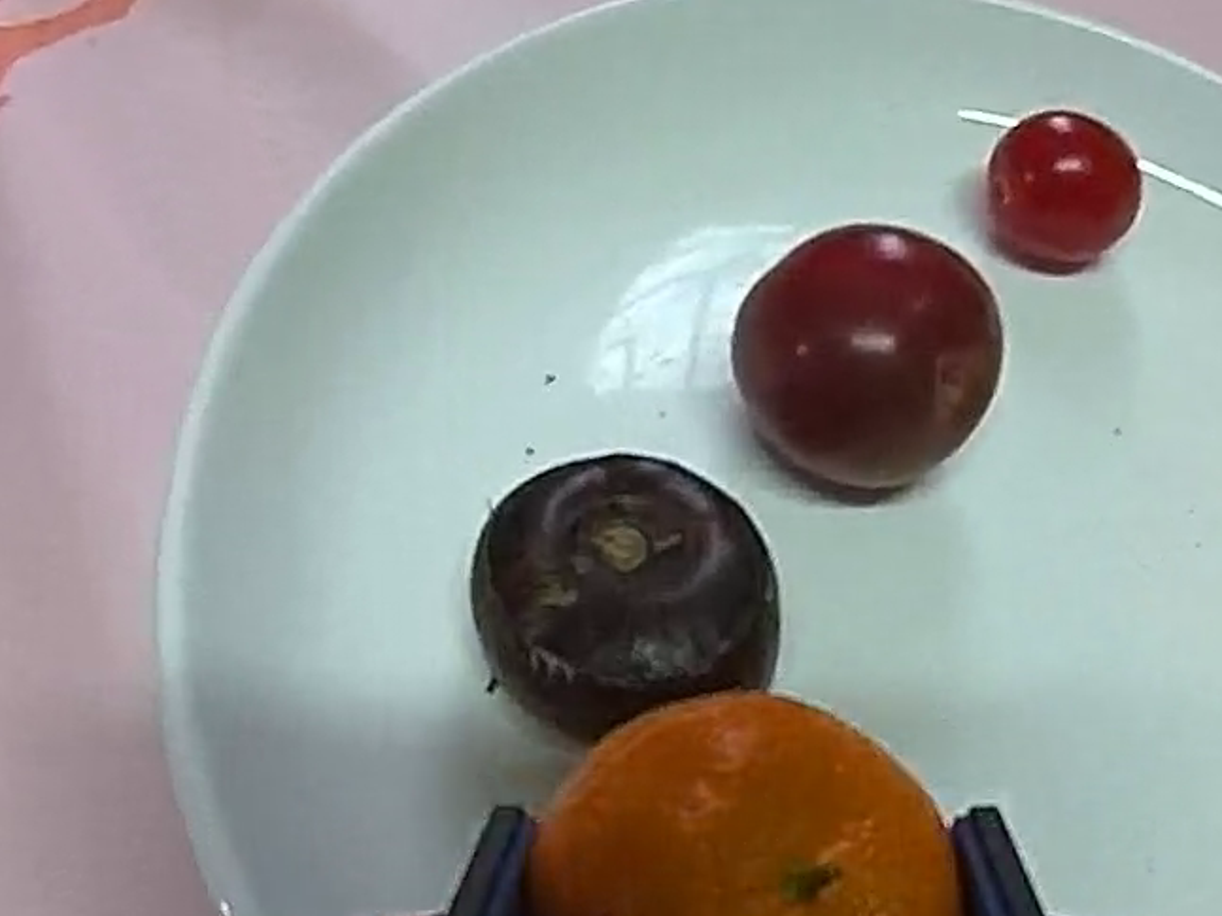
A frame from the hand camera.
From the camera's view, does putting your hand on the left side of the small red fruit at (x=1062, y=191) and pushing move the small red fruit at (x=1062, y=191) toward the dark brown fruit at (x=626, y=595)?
no

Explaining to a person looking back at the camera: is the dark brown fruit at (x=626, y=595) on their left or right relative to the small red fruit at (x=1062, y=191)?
right

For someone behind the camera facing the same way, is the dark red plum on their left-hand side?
no

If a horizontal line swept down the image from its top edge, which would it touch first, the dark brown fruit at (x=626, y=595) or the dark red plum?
the dark red plum

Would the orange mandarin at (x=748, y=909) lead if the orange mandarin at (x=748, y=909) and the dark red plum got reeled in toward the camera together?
yes

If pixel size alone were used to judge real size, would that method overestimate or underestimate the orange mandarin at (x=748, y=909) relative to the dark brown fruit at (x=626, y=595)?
overestimate

